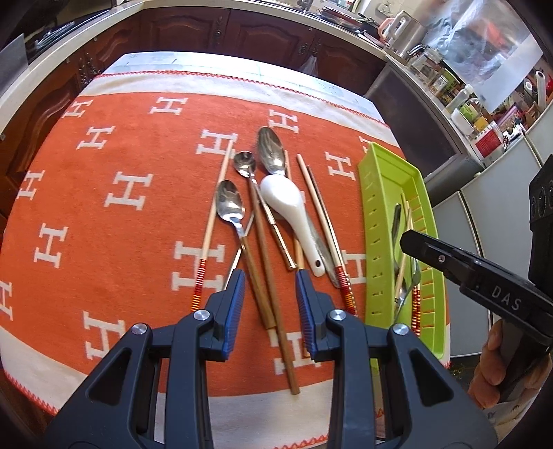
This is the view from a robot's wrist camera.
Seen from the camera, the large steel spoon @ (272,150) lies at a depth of 24.4 centimeters.
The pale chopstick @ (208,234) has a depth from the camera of 19.2 centimeters.
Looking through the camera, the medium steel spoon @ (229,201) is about 20.9 centimeters away.
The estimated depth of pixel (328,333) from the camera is 7.0 centimeters.
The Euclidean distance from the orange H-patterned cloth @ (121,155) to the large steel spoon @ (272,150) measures 18.5 centimeters.
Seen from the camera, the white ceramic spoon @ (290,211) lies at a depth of 21.2 centimeters.
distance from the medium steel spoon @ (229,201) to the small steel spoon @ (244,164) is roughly 5.3 centimeters
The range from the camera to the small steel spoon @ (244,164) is 23.5 centimeters.
